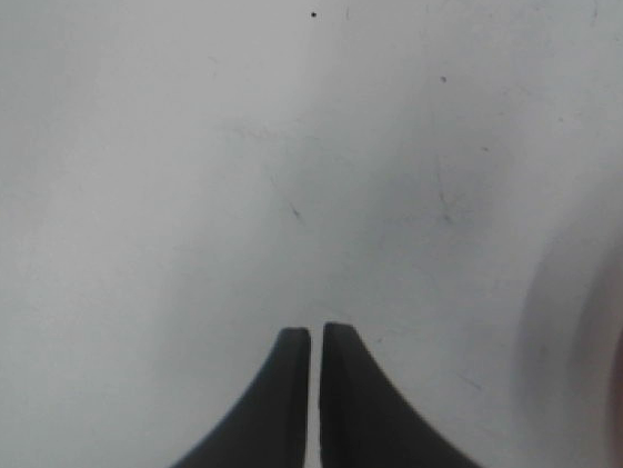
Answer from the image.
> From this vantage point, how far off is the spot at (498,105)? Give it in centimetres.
Approximately 21.8 centimetres
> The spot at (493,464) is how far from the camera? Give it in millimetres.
Approximately 230 millimetres
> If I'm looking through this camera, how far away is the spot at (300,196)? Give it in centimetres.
Approximately 21.1 centimetres
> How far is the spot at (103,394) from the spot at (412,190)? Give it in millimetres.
Approximately 139 millimetres
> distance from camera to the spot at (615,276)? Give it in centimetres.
Approximately 23.0 centimetres
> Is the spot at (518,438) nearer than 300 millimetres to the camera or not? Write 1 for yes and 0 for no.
1
